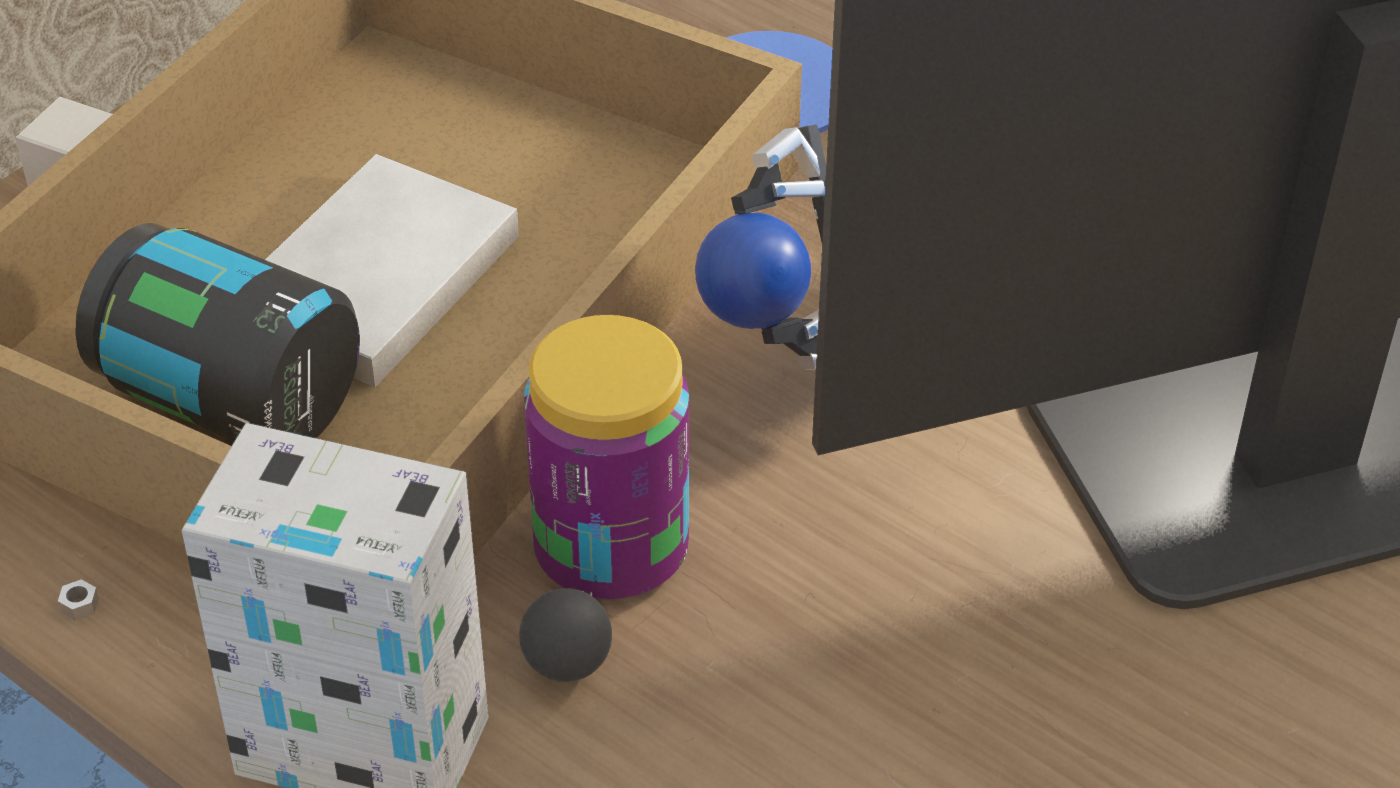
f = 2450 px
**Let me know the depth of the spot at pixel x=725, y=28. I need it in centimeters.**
149.0 cm, roughly.

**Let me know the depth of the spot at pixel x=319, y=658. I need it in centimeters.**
101.3 cm, roughly.

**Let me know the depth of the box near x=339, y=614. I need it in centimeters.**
98.7 cm, roughly.

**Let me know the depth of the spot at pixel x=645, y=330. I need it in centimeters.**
112.0 cm, roughly.

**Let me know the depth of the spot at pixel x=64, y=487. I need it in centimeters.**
121.7 cm, roughly.

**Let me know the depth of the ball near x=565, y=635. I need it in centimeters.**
110.4 cm, roughly.

